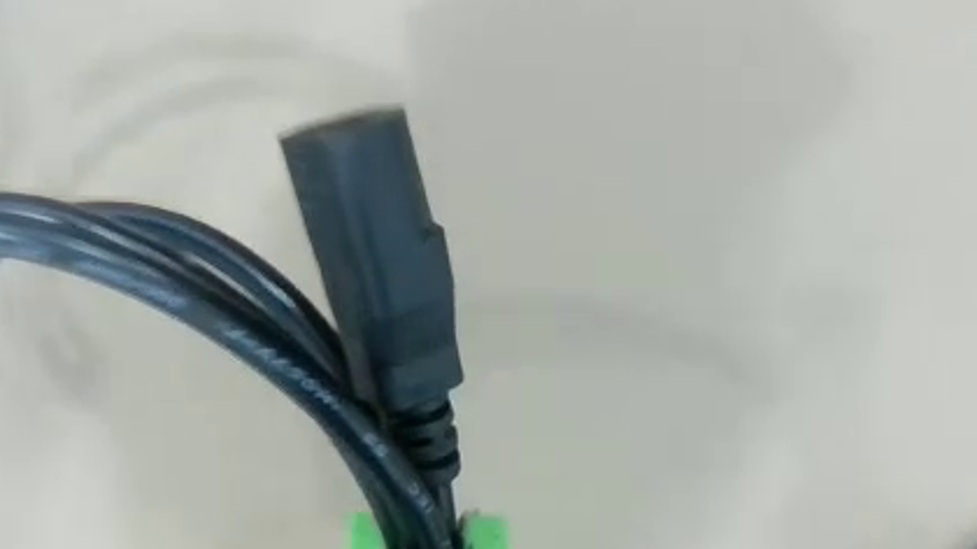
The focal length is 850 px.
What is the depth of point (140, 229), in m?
0.120
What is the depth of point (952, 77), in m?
0.234
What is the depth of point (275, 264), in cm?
24.7
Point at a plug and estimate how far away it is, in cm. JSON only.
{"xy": [371, 268], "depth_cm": 11.5}
